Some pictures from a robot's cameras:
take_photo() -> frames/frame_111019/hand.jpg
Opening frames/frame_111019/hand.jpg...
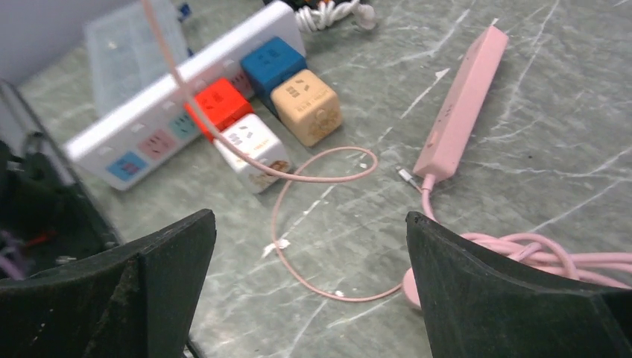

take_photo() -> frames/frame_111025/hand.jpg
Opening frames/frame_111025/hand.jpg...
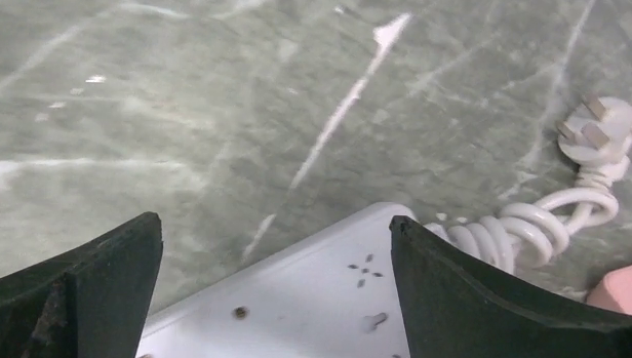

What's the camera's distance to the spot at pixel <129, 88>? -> Roughly 19.6cm.
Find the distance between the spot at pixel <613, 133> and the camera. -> 21.6cm, roughly.
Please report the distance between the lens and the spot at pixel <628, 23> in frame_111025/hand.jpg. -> 23.1cm or so.
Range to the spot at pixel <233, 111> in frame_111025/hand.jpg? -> I'd estimate 20.3cm.
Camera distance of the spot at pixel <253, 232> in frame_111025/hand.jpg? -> It's about 20.8cm away.
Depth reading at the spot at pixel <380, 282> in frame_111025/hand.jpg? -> The spot at pixel <380, 282> in frame_111025/hand.jpg sits about 20.2cm away.
